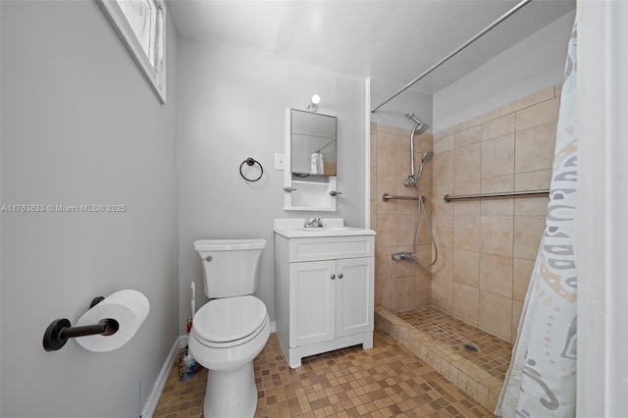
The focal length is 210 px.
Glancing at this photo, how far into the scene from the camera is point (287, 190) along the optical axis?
174 centimetres

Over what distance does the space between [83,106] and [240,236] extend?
1.15 metres

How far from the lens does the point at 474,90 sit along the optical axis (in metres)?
1.85

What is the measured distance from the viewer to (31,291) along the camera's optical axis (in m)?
0.45

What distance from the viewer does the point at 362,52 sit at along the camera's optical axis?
1.68 metres

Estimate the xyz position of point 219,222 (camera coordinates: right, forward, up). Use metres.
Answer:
(-0.70, 1.59, -0.10)

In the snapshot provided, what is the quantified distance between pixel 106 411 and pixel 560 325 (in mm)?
1398

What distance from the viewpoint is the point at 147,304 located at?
0.65m

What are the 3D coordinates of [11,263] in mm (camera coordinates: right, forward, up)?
(-582, 412, -105)

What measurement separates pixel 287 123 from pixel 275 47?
0.55m

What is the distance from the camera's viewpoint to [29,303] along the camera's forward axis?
45cm

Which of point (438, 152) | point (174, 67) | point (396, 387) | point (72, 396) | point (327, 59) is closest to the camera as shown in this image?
point (72, 396)

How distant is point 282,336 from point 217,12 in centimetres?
217

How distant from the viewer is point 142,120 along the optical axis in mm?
962

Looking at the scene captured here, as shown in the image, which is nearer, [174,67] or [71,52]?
[71,52]

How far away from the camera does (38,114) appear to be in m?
0.47

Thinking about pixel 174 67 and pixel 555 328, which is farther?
pixel 174 67

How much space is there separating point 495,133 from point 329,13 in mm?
1500

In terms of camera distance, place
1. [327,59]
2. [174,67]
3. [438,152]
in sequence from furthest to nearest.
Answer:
1. [438,152]
2. [327,59]
3. [174,67]

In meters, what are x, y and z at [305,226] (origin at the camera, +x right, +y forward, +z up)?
(-0.07, 1.75, -0.14)

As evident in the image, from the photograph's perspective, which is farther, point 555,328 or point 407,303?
point 407,303

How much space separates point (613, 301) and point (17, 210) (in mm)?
1098

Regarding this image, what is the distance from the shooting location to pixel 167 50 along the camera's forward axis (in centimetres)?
129
